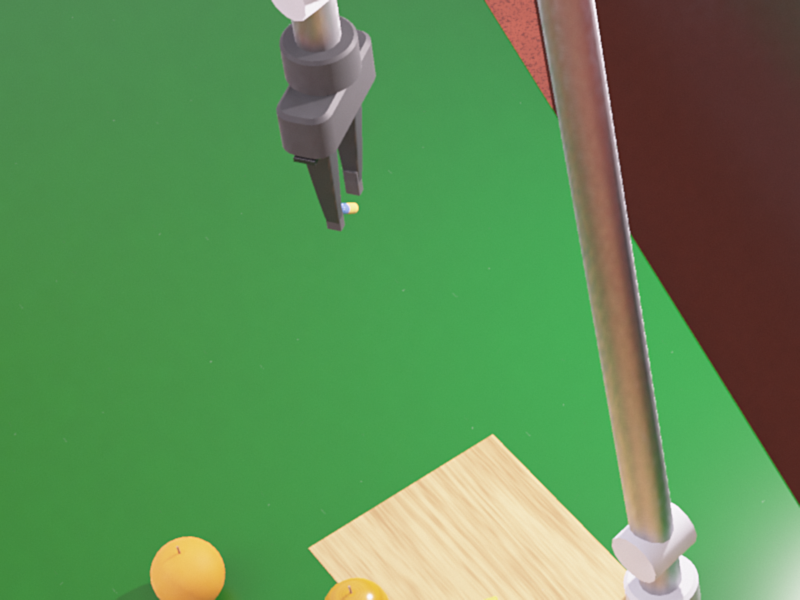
The photo places the point at (333, 558) at a depth of 2.50 metres.
The distance between the lens and the point at (664, 547) is 2.29 metres.
The camera sees the point at (674, 512) at a depth of 2.31 metres.
The range from the camera to the point at (628, 463) is 2.21 metres.
From where the picture was taken, the point at (660, 405) is about 2.56 metres away.
A straight line from the point at (628, 463) to the point at (660, 405) would be 0.36 metres long.
Measured from the camera, the point at (609, 560) is 2.43 metres away.
Measured from the camera, the point at (312, 159) is 2.24 metres away.
